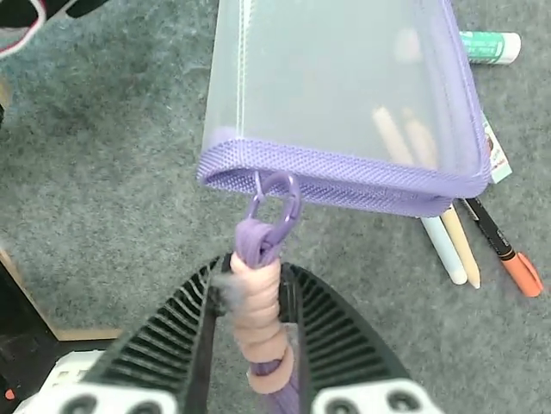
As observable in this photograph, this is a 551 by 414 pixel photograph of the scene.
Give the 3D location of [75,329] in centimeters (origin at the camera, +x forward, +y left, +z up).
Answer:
(25.0, 13.3, -7.8)

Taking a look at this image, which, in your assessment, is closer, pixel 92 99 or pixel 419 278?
pixel 92 99

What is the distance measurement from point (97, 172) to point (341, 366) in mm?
208

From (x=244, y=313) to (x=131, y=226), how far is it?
0.159 m

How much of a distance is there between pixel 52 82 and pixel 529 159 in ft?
1.071

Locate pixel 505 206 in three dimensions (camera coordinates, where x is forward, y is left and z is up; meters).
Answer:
(0.290, -0.165, 0.001)

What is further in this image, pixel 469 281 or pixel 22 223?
pixel 469 281

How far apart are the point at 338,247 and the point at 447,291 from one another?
9.1 cm

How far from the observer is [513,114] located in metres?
0.283

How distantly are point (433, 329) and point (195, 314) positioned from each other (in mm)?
242

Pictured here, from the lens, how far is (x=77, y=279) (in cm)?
24.6

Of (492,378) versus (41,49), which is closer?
(41,49)

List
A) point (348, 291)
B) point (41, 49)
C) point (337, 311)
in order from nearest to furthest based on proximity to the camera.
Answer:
point (337, 311) < point (41, 49) < point (348, 291)

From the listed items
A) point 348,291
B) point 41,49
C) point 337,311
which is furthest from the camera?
point 348,291

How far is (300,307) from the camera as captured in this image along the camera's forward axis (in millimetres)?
107

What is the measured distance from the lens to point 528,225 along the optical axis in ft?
0.968

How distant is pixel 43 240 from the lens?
0.240 m

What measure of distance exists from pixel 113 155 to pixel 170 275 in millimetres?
84

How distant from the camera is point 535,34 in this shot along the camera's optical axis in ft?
0.914

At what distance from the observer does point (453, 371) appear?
0.981 feet

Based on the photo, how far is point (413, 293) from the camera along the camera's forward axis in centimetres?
28.6

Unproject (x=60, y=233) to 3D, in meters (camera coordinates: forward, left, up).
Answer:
(0.241, 0.138, -0.016)

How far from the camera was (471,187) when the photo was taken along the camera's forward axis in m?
0.163
